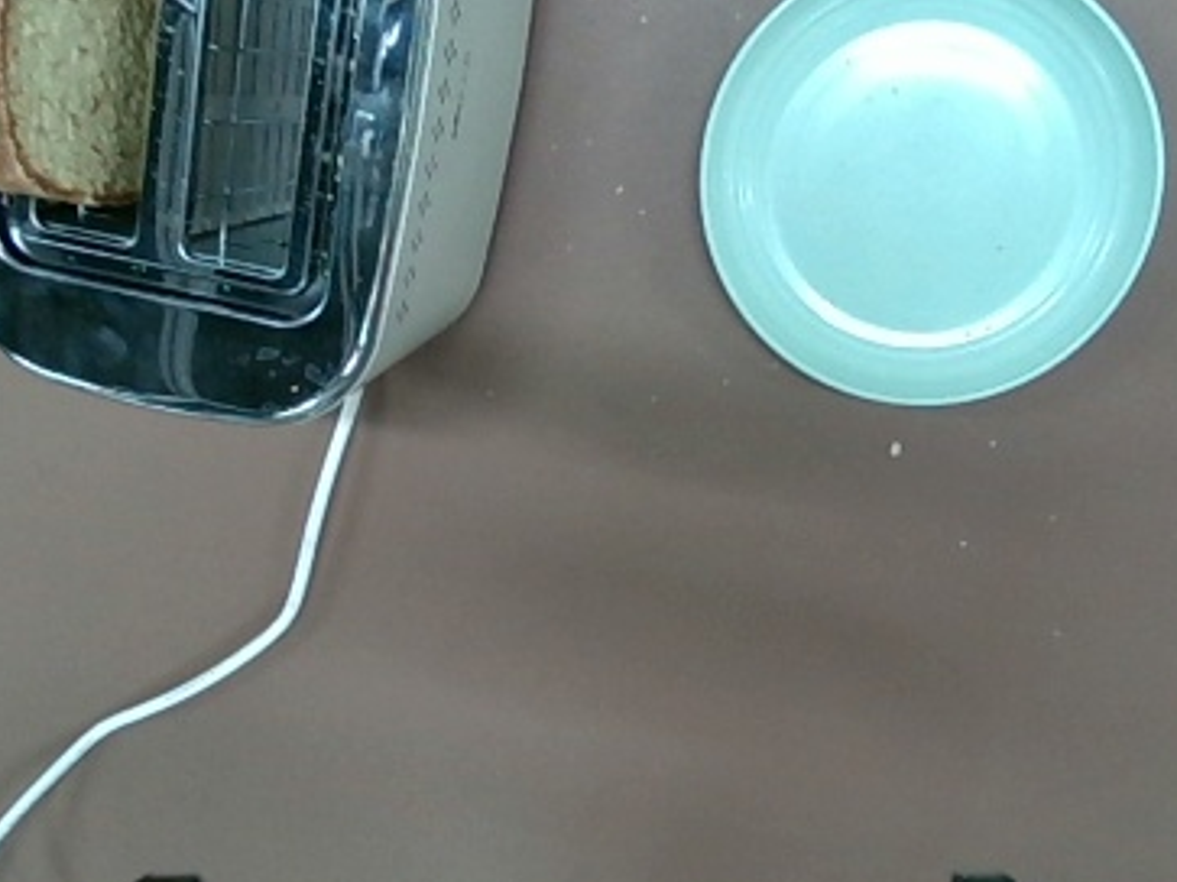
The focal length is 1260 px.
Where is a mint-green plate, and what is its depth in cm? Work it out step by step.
Location: (935, 134)
Edges: (701, 173), (1162, 173)
Apparent size = 1162 - 701 = 461 px
Physical size: about 19.8 cm
Depth = focal length * physical size / apparent size = 1260 * 19.8 / 461 = 54.1 cm
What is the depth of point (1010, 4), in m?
0.53
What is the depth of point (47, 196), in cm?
39.6
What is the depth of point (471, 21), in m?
0.45
